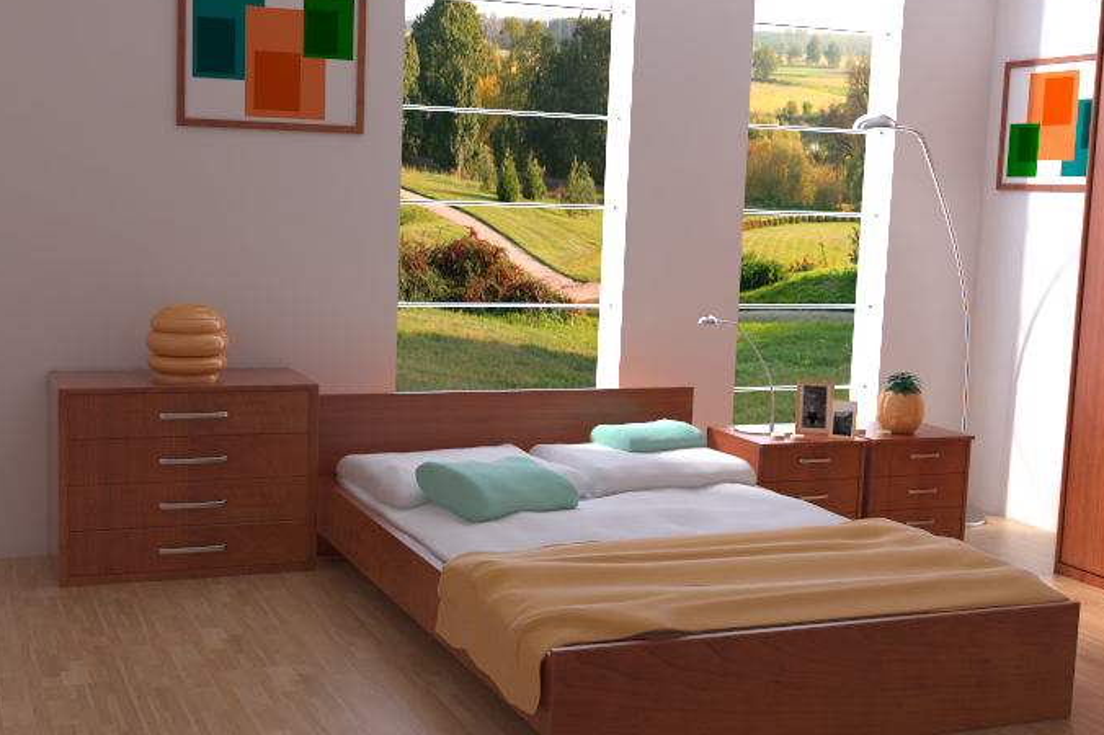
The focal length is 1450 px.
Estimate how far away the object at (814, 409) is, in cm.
521.4
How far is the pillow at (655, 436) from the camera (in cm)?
506.4
